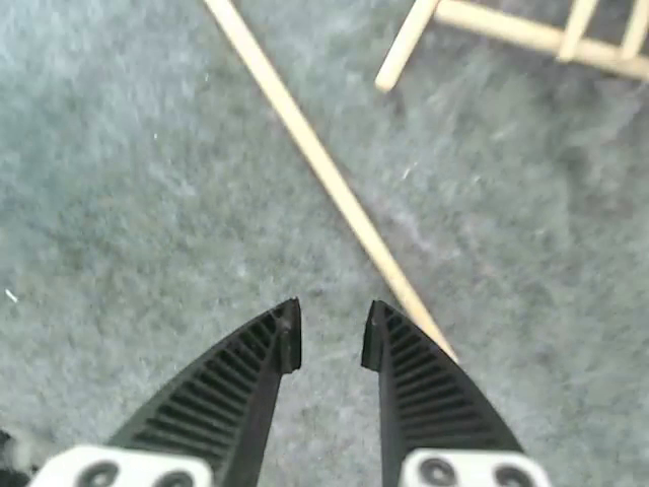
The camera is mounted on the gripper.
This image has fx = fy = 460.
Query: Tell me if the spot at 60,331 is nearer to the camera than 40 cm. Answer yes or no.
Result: yes
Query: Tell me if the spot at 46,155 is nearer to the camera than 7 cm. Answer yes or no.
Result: no
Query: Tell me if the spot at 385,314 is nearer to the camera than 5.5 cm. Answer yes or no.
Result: no
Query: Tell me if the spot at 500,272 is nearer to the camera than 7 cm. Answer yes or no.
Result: no
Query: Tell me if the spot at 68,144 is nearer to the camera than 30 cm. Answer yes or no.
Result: yes
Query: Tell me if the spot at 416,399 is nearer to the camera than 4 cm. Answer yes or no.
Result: no
